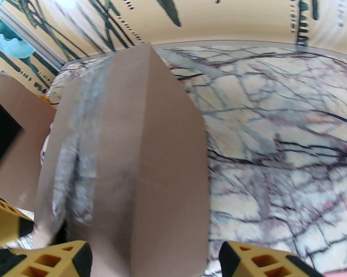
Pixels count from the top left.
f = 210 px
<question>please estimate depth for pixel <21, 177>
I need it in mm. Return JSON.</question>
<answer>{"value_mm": 333}</answer>
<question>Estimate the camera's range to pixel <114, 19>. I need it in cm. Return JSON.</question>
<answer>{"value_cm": 41.6}</answer>
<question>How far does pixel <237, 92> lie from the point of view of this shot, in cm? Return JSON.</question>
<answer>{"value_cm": 32.0}</answer>
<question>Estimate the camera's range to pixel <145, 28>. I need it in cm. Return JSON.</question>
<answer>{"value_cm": 42.9}</answer>
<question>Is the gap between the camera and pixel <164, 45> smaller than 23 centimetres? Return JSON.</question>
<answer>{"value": false}</answer>
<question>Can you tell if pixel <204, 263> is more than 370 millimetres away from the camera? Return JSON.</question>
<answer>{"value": false}</answer>
